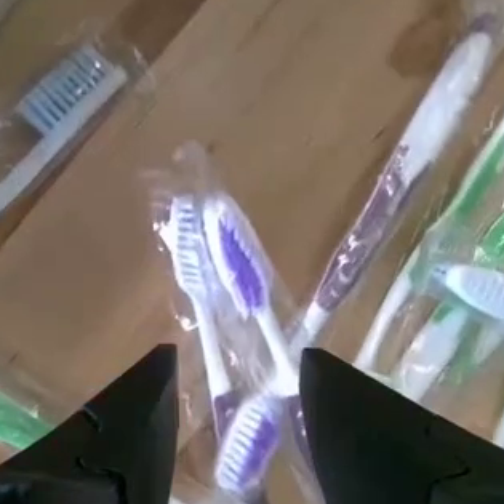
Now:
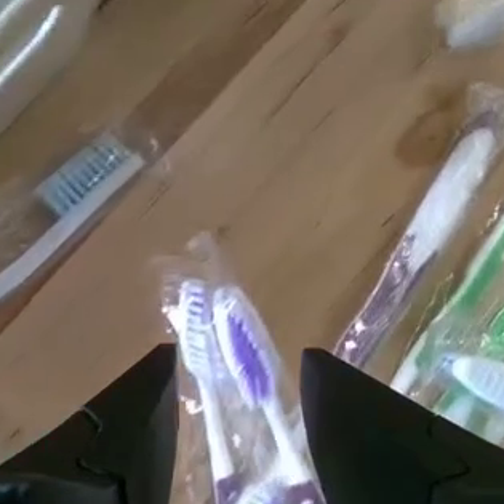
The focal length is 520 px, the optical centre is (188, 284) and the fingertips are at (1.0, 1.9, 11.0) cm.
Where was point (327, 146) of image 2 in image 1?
[317, 56]
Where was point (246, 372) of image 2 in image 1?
[240, 283]
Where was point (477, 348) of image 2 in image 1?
[471, 258]
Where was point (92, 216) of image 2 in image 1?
[77, 133]
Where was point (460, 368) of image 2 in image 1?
[453, 279]
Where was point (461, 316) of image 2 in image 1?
[456, 225]
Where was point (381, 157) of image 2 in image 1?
[374, 67]
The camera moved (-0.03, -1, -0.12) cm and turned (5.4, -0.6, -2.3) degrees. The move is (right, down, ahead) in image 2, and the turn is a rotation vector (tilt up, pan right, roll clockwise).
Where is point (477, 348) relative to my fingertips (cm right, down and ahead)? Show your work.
Match in image 1: (471, 258)
Lens distortion: small
Corrected for the turn = (471, 258) rotated by (-5.4, 0.6, 2.3) degrees = (478, 319)
Shift in y = 319 − 348 = -29 px
Pixels from centre = 319 − 284 = 35 px
Depth = (focal length × move down − pixels from centre × move ahead) / shift = (520 × (-1) − 35 × (-0.12)) / (-29) = (-520 − (-4.2)) / (-29) = -515.8 / (-29) = 17.8 cm
Right of the camera = (x − centre x) × depth / focal length = (477 − 188) × 17.8 / 520 = 9.9 cm
Down from the camera = (y − centre y) × depth / focal length = (348 − 284) × 17.8 / 520 = 2.2 cm
Offset = (right, down, depth) − fingertips = (9.9, 2.2, 17.8) − (1.0, 1.9, 11.0) = (8.9, 0.3, 6.8) cm
Between the fingers? no
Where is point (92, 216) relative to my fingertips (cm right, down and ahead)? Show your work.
Match in image 1: (77, 133)
Lens distortion: small
Corrected for the turn = (77, 133) rotated by (-5.4, 0.6, 2.3) degrees = (90, 181)
Shift in y = 181 − 216 = -35 px
Pixels from centre = 181 − 284 = -103 px
Depth = (focal length × move down − pixels from centre × move ahead) / shift = (520 × (-1) − (-103) × (-0.12)) / (-35) = (-520 − 12.36) / (-35) = -532.36 / (-35) = 15.2 cm
Right of the camera = (x − centre x) × depth / focal length = (92 − 188) × 15.2 / 520 = -2.8 cm
Down from the camera = (y − centre y) × depth / focal length = (216 − 284) × 15.2 / 520 = -2.0 cm
Offset = (right, down, depth) − fingertips = (-2.8, -2.0, 15.2) − (1.0, 1.9, 11.0) = (-3.8, -3.9, 4.2) cm
Between the fingers? no
